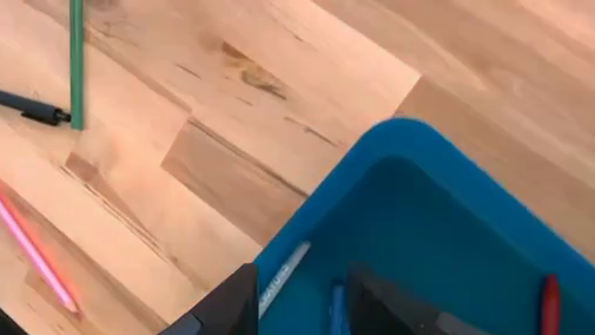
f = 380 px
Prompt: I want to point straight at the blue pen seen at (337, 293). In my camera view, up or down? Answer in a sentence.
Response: To be aimed dead at the blue pen seen at (337, 293), I should move in my camera view down.

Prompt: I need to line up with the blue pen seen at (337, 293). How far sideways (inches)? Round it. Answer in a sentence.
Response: The horizontal offset in the image from the tool tip to the blue pen seen at (337, 293) is 1 inch right.

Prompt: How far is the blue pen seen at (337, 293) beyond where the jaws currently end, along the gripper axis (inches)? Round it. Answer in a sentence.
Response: The gripper's remaining advance to be level with the blue pen seen at (337, 293) is 4 inches.

